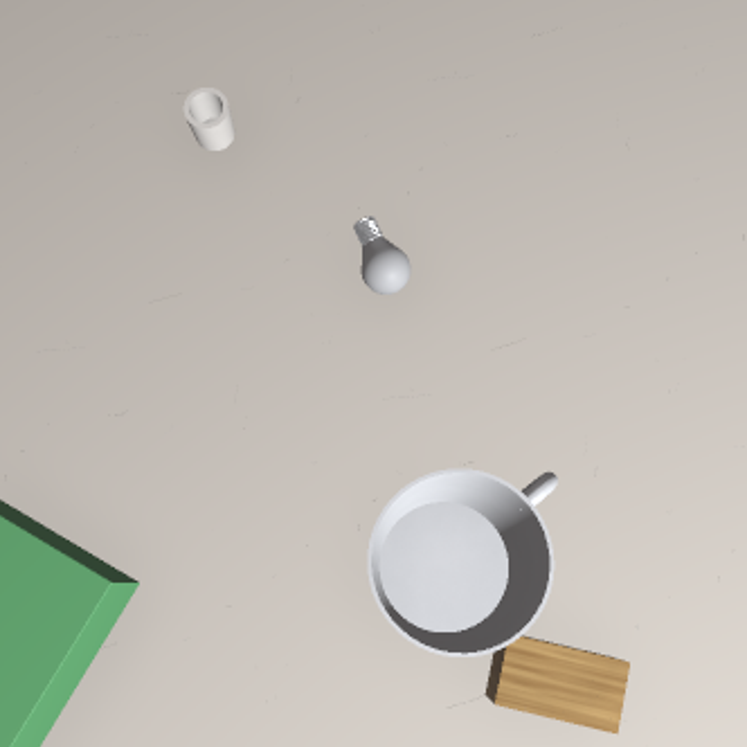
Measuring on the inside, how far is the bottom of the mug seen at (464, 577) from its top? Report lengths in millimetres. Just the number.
120
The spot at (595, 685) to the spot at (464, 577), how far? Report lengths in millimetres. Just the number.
105
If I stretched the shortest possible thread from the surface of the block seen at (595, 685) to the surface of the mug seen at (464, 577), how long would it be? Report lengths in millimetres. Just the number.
7
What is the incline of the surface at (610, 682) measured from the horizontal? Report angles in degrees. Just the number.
0
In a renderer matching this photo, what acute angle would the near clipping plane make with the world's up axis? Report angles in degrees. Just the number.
76
